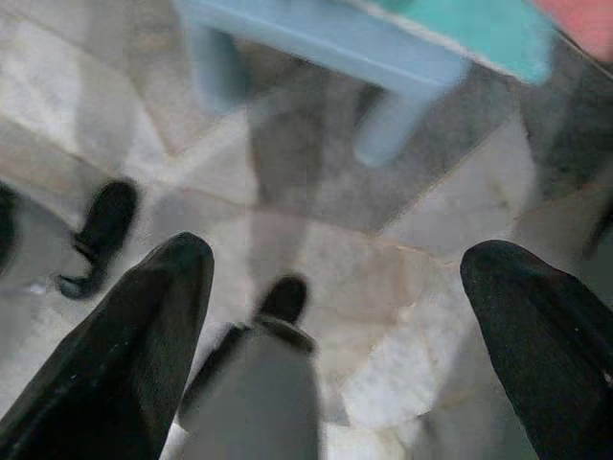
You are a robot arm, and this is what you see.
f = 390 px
Prompt: Ranking point (80, 229) and point (468, 104) by distance from the camera, which comes out farther?
1) point (80, 229) 2) point (468, 104)
Response: 2) point (468, 104)

Prompt: Can you measure point (224, 189) to point (429, 146)?
1) 36 cm 2) 6 cm 3) 20 cm 4) 11 cm
Response: 1) 36 cm

Prompt: How far away from the viewer does point (224, 189) sit?
1) 37 cm 2) 65 cm
Response: 2) 65 cm

Prompt: Point (343, 124) to point (125, 174), how far?
1) 105 cm 2) 37 cm 3) 62 cm 4) 176 cm
Response: 2) 37 cm

Prompt: Along the viewing direction, how far away is point (125, 174)?
1) 35 cm 2) 11 cm 3) 64 cm 4) 19 cm
Response: 3) 64 cm

Prompt: What's the range from the camera to point (429, 146)?
1) 17 cm 2) 34 cm 3) 68 cm
Response: 3) 68 cm

